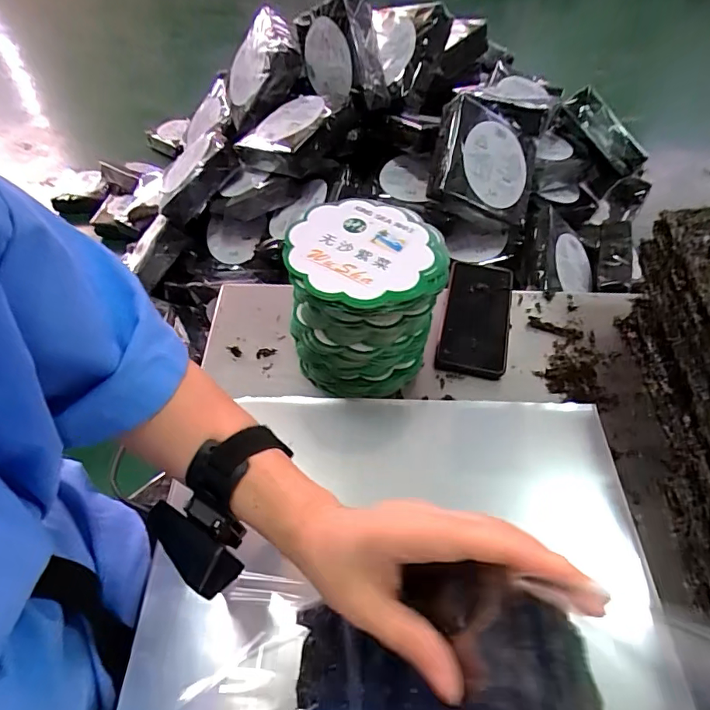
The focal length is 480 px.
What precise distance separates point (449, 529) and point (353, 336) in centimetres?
25.9

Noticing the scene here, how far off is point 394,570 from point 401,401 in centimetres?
26.9

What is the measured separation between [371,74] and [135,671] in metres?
0.941

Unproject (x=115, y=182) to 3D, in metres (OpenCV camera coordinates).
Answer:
(-0.793, -0.569, 1.583)

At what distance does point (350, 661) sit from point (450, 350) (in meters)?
0.335

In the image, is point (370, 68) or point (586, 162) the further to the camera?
point (586, 162)

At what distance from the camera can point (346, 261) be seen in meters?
0.423

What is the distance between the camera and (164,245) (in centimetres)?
108.1

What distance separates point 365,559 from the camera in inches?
9.12

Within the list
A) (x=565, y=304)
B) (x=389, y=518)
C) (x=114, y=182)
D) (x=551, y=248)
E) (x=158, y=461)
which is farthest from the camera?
(x=114, y=182)

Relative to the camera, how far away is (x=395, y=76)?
910mm

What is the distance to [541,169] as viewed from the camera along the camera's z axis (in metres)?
0.926

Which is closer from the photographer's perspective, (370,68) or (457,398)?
(457,398)

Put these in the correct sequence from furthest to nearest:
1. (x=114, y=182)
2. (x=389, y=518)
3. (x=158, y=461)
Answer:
(x=114, y=182)
(x=158, y=461)
(x=389, y=518)

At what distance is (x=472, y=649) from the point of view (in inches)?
8.22

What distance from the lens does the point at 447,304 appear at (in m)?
0.574

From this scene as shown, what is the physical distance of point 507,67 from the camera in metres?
1.149

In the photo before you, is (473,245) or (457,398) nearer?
(457,398)

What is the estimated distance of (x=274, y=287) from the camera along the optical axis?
23.37 inches

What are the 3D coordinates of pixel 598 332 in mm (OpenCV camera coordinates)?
(289, -26, 567)

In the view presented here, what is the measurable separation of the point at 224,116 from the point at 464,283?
81.4 cm

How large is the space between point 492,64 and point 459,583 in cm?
122.5

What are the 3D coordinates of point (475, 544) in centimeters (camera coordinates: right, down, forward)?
(5.2, 8.2, 20.7)
